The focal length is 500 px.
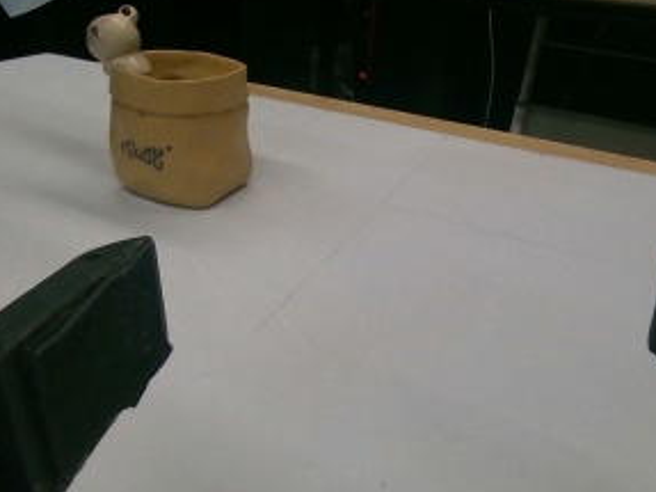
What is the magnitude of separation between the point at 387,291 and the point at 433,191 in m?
0.118

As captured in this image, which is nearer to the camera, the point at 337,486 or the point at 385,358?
the point at 337,486

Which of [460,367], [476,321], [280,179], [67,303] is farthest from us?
[280,179]

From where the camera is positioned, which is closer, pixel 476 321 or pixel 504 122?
pixel 476 321

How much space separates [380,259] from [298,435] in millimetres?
114

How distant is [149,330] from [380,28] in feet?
6.414

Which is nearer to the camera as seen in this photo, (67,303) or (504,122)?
(67,303)

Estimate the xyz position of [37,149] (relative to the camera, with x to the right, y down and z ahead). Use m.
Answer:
(-0.210, -0.070, 0.375)

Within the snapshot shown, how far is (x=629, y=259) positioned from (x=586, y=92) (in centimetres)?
148.2

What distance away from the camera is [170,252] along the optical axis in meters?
0.265

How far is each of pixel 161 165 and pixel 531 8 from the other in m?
0.976

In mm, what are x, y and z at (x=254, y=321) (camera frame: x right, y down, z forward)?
(-31, 33, 220)

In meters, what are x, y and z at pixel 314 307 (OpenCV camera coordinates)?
(-0.006, 0.028, 0.227)

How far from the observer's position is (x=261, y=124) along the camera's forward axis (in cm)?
44.0

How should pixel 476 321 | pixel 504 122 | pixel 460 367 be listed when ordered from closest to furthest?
1. pixel 460 367
2. pixel 476 321
3. pixel 504 122

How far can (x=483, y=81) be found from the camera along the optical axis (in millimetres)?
1639

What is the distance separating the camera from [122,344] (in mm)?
78

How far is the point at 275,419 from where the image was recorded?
0.176 m

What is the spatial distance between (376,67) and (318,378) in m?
1.890

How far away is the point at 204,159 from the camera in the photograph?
0.289 metres

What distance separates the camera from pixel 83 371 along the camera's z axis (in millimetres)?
70

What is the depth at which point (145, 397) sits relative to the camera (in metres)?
0.185

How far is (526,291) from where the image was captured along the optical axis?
239 millimetres
